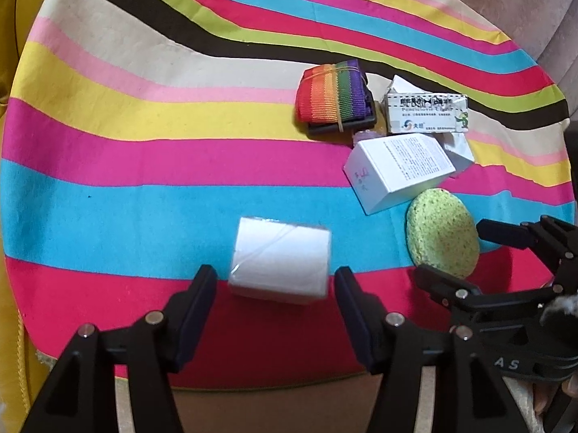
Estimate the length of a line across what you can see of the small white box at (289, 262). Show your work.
Actual size ≈ 4.5 cm
Edges: (232, 254), (329, 268)
Size in pixels = √((329 − 232)² + (268 − 254)²) = 98 px
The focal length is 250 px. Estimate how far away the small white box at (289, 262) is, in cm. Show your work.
Distance = focal length × actual size ÷ size in pixels = 250 × 4.5 ÷ 98 = 11.5 cm
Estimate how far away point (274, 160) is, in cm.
18.2
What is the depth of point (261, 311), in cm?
13.5
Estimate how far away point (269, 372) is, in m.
0.119
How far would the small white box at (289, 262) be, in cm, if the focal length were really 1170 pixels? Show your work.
Distance = focal length × actual size ÷ size in pixels = 1170 × 4.5 ÷ 98 = 53.7 cm
